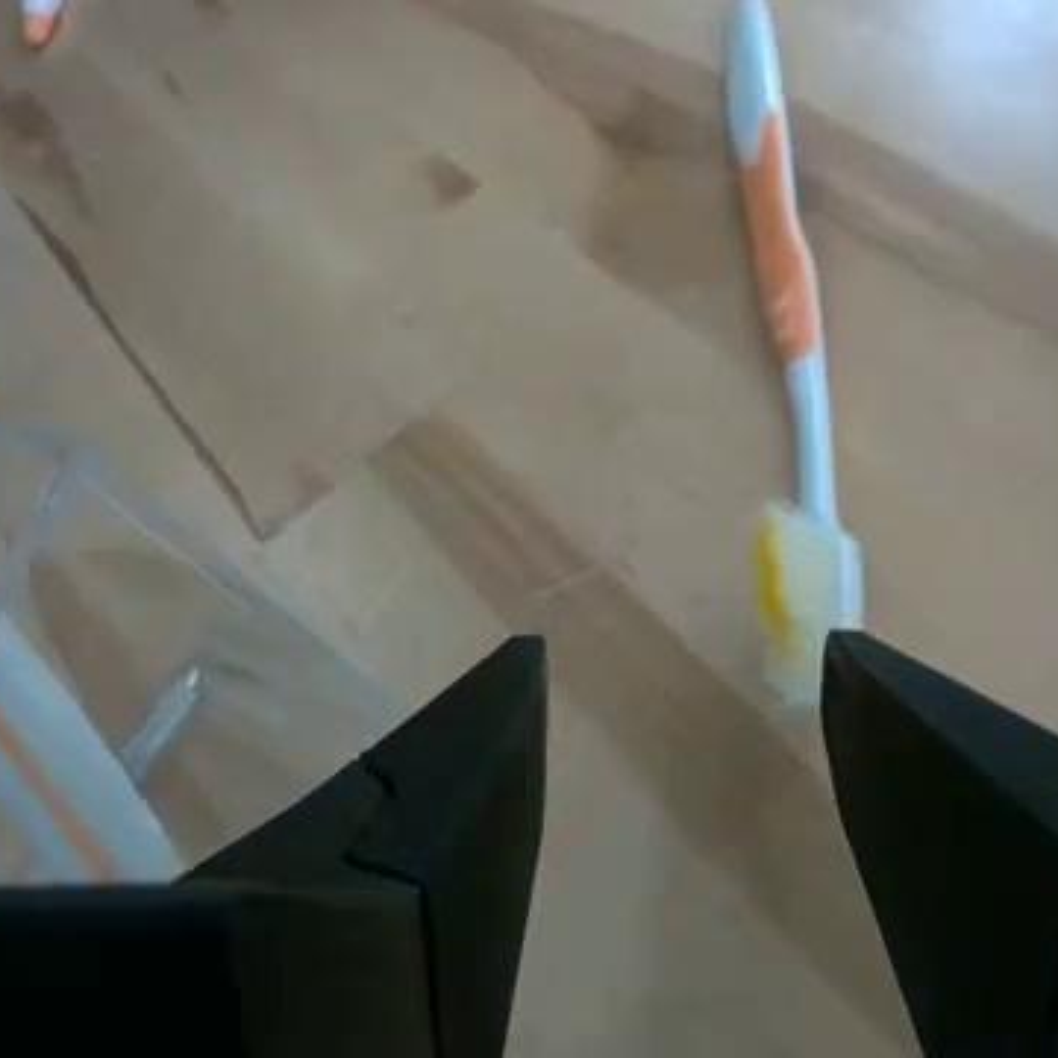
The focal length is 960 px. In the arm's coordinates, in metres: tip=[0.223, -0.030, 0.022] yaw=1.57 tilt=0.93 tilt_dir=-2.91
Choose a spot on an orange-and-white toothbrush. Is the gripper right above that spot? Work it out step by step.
Orange-and-white toothbrush: at (786, 351)
Going straight down, the gripper lands at: (763, 780)
Gap right in the picture: about 0.012 m
Gap up in the picture: about 0.078 m
Picture right, in the arm's axes = (cos(yaw), sin(yaw)) = (cos(1.57), sin(1.57)) = (0.001, 1.000)
Picture up, in the arm's axes = (-sin(yaw), cos(yaw)) = (-1.000, 0.001)
Move = gap right * picture right + gap up * picture up = 0.012 * (0.001, 1.000) + 0.078 * (-1.000, 0.001) = (-0.078, 0.012) m
Target = tip + move = (0.223, -0.030) + (-0.078, 0.012) = (0.145, -0.018) m
Distance to move = sqrt((-0.078)^2 + 0.012^2) = 0.079 m
Lined up (within 0.02 m)? 0.079 >= 0.02, so no
